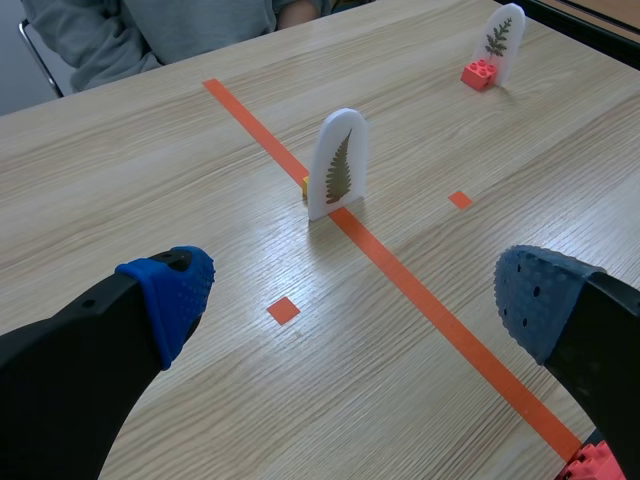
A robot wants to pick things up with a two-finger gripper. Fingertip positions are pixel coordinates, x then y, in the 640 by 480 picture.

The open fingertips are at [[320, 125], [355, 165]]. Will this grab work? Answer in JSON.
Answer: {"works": true}

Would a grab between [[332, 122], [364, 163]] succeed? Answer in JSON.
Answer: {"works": true}

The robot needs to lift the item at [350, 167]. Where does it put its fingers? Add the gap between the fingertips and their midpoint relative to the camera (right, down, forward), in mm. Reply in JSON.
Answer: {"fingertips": [[298, 159], [373, 127]], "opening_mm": 75, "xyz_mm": [11, -85, 320]}

